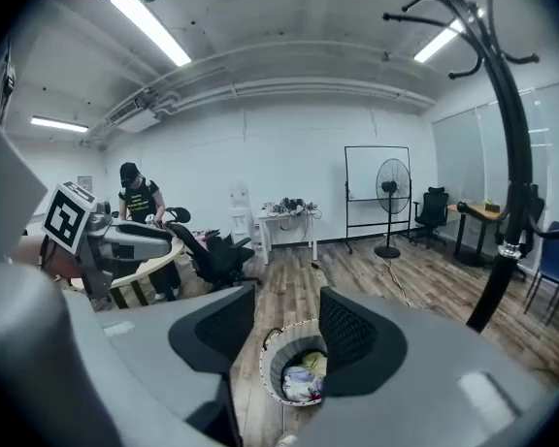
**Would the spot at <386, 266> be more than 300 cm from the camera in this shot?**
no

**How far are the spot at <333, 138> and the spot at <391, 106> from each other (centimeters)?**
159.0 cm

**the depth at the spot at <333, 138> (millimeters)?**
2229 mm

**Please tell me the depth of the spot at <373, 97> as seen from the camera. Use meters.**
1.971 m

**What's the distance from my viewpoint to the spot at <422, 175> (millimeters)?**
2093 mm

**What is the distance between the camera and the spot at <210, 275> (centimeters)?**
127.7 cm

